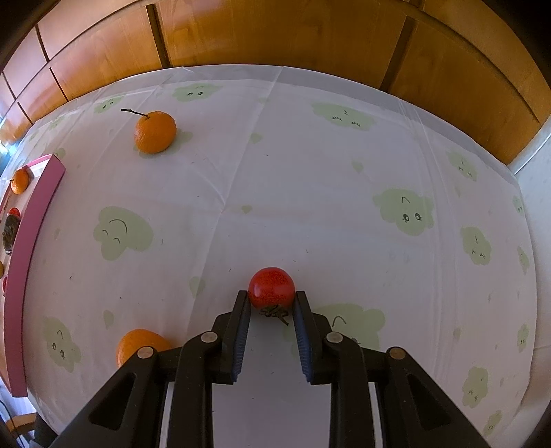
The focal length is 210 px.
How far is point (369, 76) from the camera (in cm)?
23.0
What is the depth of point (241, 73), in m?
0.22
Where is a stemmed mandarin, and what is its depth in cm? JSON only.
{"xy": [155, 132], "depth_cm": 14.6}
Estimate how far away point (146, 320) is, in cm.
11.6
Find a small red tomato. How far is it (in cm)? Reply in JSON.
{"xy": [272, 286], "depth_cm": 11.0}
